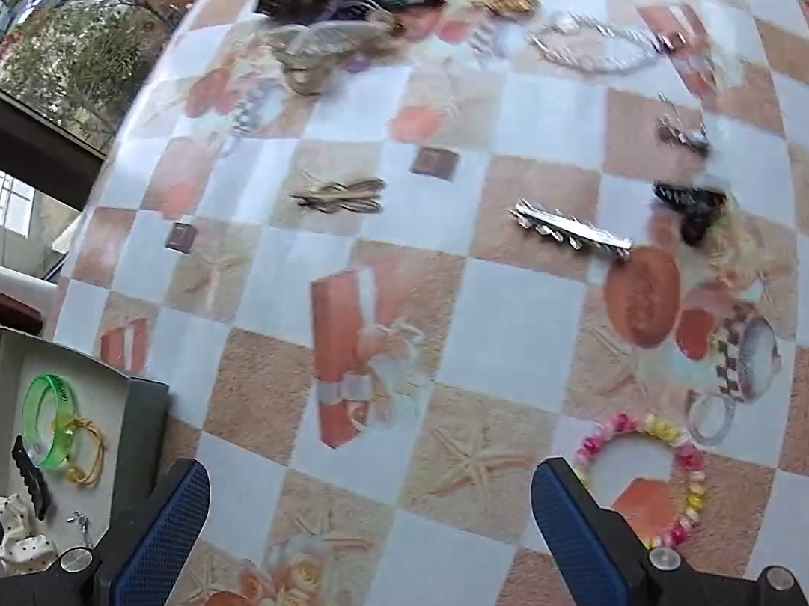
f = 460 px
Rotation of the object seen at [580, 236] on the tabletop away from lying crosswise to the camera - 26 degrees
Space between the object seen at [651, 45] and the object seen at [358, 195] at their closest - 0.140 metres
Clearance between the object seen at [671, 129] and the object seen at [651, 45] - 0.030 metres
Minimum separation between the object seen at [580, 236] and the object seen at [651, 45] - 0.110 metres
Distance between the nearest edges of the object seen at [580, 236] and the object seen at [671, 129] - 0.077 metres
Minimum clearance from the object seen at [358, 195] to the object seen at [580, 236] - 0.076 metres
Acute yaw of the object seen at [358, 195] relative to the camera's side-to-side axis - 6 degrees
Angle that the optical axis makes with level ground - 69 degrees
